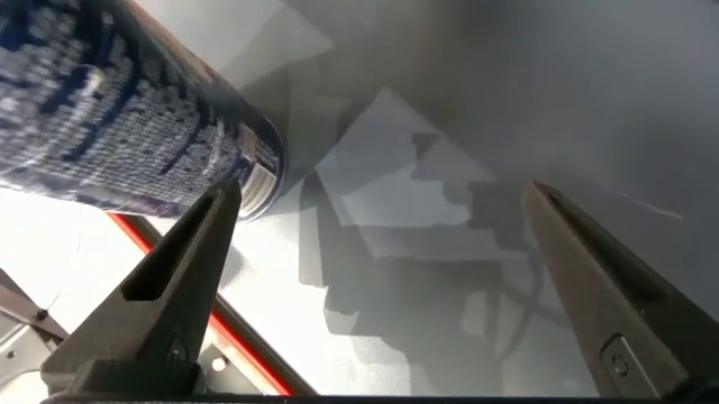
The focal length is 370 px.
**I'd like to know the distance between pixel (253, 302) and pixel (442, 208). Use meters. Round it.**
about 0.11m

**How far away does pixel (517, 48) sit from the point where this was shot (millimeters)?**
about 206mm

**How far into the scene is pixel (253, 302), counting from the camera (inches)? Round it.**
about 8in

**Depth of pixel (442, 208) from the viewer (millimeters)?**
about 195mm

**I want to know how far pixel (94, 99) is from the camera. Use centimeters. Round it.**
about 7cm

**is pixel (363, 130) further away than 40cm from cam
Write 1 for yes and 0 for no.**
0

